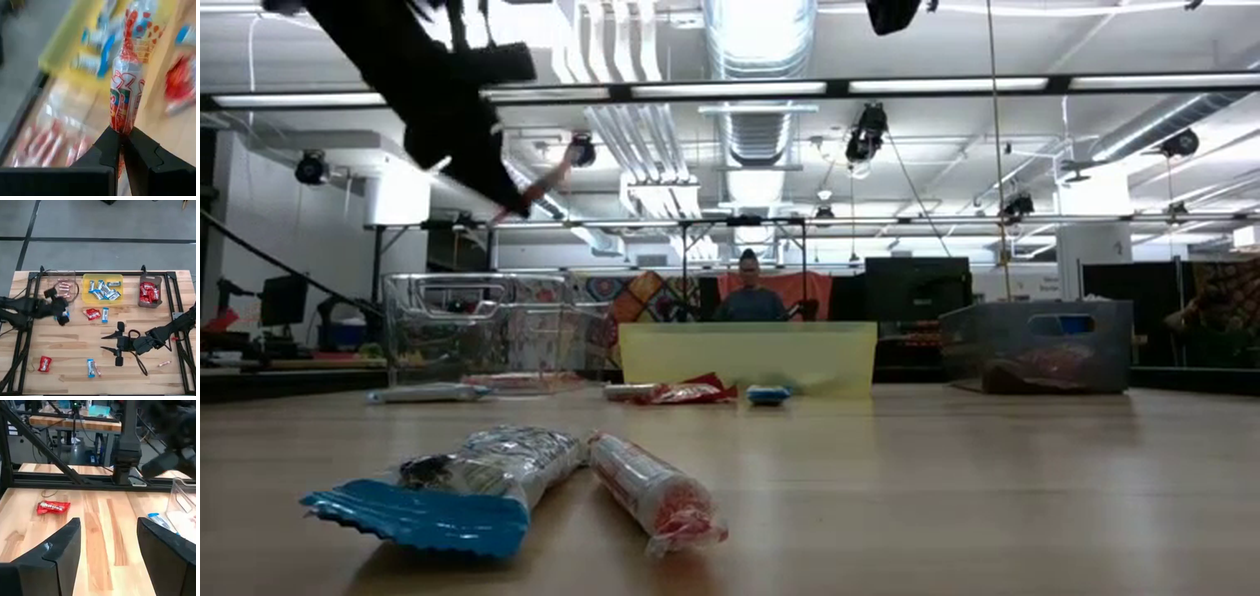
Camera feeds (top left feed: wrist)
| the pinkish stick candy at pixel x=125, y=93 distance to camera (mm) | 78 |
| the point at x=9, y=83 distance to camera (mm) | 1980 |
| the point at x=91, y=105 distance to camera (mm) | 324 |
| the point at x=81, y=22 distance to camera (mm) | 398 |
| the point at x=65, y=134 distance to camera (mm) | 320 |
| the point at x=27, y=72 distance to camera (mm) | 1923 |
